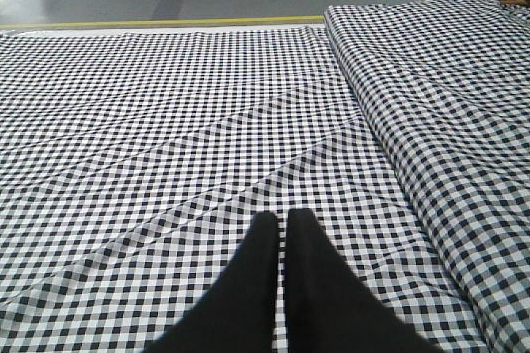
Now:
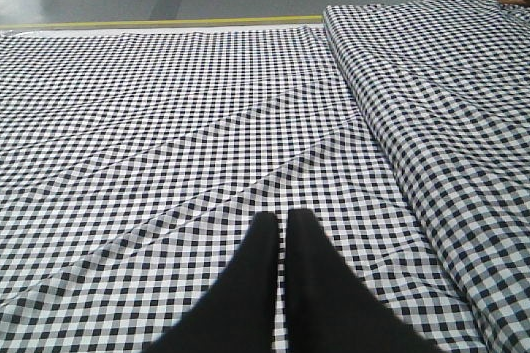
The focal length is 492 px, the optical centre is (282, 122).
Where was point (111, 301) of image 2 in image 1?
[113, 300]
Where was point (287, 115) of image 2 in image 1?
[289, 115]
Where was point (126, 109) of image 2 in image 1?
[128, 109]
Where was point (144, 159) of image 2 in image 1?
[146, 158]
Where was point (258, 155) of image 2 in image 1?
[260, 155]
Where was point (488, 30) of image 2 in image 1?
[489, 30]
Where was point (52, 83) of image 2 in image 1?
[54, 83]
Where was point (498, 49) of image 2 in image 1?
[500, 49]
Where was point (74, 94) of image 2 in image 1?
[76, 94]
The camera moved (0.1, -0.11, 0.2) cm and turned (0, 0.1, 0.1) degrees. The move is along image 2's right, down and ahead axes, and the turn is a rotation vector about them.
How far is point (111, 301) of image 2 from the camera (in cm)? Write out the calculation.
Match in image 1: (113, 300)
Lens distortion: small
Without the rotation = (113, 300) rotated by (0, -0.1, -0.1) degrees = (112, 300)
Shift in x = 112 - 111 = 1 px, too small to triangulate
Depth ≈ 63.2 cm
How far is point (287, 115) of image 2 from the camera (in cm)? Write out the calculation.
Match in image 1: (289, 115)
Lens distortion: small
Without the rotation = (289, 115) rotated by (0, -0.1, -0.1) degrees = (288, 115)
Shift in x = 288 - 287 = 1 px, too small to triangulate
Depth ≈ 103.4 cm
